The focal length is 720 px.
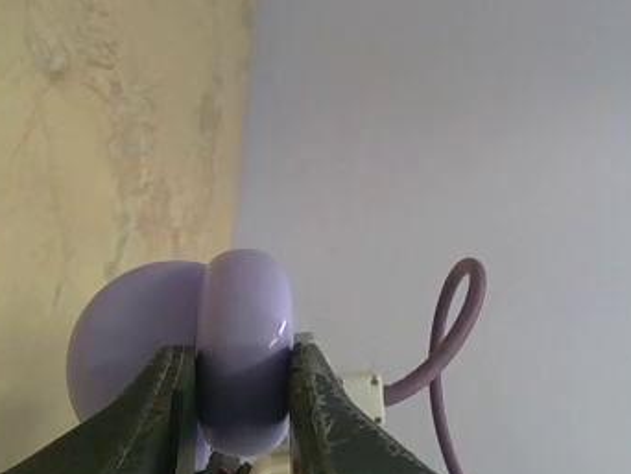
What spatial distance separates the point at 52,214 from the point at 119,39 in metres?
0.14

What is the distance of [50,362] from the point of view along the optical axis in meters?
0.40

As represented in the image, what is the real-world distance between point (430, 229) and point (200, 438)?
72.6cm

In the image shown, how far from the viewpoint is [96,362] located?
15.7 centimetres

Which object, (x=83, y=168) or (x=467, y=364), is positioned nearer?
(x=83, y=168)

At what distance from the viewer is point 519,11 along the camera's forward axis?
2.856 feet

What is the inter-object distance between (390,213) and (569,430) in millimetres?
319

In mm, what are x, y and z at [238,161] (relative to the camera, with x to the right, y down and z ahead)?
(-91, -89, 842)

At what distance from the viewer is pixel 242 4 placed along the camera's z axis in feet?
2.62

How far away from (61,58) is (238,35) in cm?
42.9

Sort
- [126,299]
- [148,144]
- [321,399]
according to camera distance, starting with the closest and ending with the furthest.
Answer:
[321,399], [126,299], [148,144]

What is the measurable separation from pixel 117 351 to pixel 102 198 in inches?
12.45

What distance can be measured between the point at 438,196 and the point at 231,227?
0.24 m

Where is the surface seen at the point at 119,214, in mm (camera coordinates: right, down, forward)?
(-135, -15, 486)

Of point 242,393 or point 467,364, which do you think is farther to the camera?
point 467,364

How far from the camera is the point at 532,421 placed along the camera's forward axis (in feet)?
2.71

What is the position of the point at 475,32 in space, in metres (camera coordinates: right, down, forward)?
(0.191, -0.246, 0.871)

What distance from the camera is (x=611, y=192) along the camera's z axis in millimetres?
843

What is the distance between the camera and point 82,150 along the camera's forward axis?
0.42m

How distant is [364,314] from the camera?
2.780 feet

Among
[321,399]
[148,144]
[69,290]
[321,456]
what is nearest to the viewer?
[321,456]

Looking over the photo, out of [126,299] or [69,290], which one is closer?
[126,299]

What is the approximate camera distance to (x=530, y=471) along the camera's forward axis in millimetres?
821
